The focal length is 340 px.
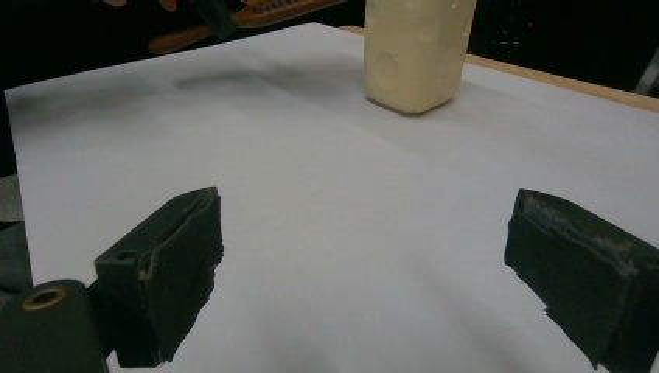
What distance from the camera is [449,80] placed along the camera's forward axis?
0.331 m

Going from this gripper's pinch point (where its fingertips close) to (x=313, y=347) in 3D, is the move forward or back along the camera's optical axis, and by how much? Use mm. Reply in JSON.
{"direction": "forward", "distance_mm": 47}

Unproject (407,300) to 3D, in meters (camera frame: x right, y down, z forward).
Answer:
(0.041, 0.060, 0.176)

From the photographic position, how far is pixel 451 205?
23.3cm

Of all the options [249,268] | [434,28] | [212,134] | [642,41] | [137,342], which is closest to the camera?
[137,342]

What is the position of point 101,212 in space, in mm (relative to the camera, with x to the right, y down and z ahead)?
(-163, 19, 242)

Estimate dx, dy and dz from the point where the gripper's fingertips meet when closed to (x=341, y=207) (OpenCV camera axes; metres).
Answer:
(0.000, 0.008, 0.123)

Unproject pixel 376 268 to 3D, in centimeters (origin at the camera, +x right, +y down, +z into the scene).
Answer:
(2.8, 4.7, 19.4)

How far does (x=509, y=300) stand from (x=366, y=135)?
0.184 meters

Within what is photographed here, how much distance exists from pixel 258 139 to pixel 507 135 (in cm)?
22.7

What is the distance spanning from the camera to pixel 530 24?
168.0 centimetres

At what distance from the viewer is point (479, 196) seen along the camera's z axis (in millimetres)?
240

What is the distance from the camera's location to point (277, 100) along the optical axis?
0.382 m

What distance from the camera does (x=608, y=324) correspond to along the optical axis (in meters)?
0.063

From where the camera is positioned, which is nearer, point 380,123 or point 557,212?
point 557,212

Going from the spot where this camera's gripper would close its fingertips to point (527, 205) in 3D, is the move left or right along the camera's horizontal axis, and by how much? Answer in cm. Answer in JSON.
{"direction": "right", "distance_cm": 4.1}

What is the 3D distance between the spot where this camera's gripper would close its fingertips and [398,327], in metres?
0.086

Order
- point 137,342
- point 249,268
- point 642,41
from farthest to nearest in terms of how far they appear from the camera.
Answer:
point 642,41
point 249,268
point 137,342

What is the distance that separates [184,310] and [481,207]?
20.8cm

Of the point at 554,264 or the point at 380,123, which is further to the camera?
the point at 380,123

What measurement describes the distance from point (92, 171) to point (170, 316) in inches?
10.87

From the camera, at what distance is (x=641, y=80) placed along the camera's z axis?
134.2 centimetres

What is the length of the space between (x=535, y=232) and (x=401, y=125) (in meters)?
0.255

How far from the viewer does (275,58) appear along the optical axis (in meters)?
0.500

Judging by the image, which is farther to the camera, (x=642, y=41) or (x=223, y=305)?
(x=642, y=41)

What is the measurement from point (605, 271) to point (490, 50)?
73.92 inches

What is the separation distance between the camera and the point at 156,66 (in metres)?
0.494
